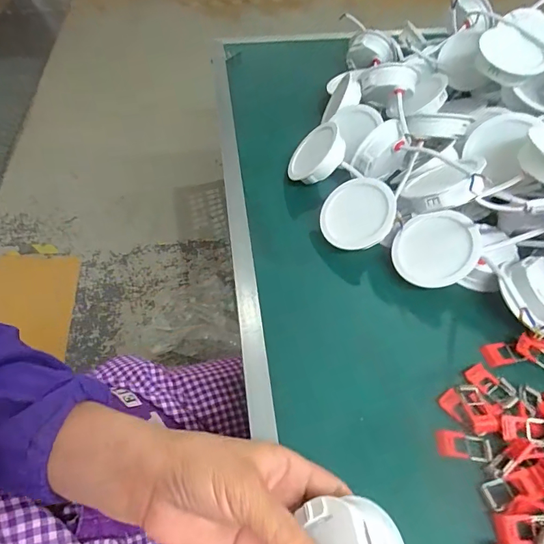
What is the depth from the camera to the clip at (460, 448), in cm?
29.2
